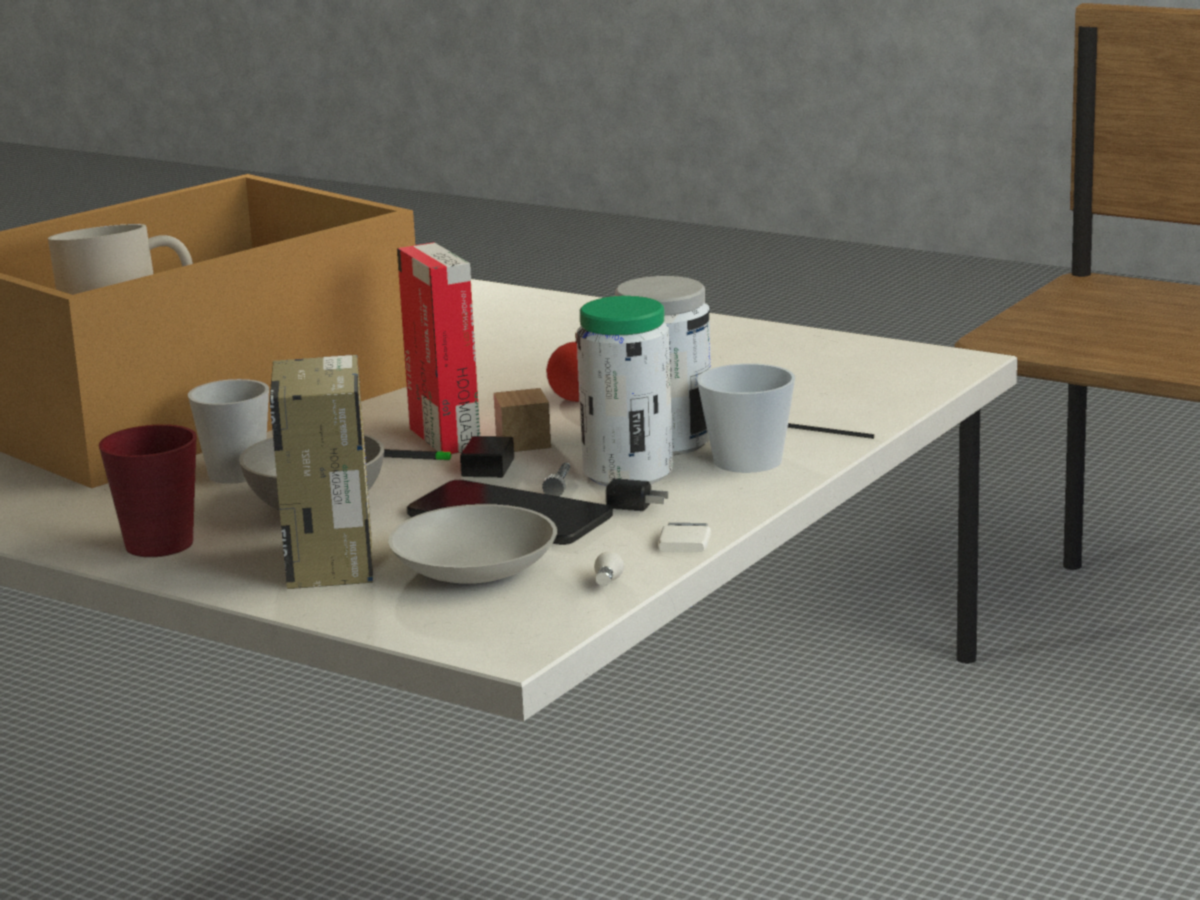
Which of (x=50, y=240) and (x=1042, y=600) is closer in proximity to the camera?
(x=50, y=240)

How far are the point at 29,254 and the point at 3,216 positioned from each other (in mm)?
3924

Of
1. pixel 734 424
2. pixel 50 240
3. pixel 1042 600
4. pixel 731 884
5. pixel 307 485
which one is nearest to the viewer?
pixel 307 485

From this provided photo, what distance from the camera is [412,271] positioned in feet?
6.747

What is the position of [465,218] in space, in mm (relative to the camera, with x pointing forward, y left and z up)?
(5782, 332, 571)

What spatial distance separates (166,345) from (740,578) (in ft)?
5.438

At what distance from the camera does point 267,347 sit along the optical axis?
2.131m

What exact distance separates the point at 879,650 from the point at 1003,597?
26.4 centimetres

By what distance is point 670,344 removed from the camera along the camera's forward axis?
200.7 centimetres

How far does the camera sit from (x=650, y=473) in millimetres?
1972

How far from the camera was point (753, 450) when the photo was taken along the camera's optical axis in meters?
1.989

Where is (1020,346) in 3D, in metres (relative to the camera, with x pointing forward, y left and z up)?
(3.094, -0.555, 0.137)

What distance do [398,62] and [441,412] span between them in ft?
13.348

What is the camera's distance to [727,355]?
231.5 centimetres

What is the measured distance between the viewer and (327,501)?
1777 millimetres

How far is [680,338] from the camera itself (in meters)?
2.008

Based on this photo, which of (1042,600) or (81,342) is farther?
(1042,600)
